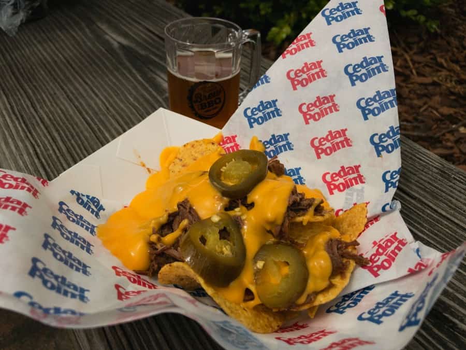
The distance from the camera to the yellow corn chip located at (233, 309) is 280 millimetres.
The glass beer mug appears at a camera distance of 414 millimetres.
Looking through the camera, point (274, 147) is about 377 millimetres away.
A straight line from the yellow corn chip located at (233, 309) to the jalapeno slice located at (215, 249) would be 28 millimetres long.
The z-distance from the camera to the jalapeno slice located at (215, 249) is 285 millimetres.
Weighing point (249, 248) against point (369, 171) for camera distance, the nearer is point (249, 248).
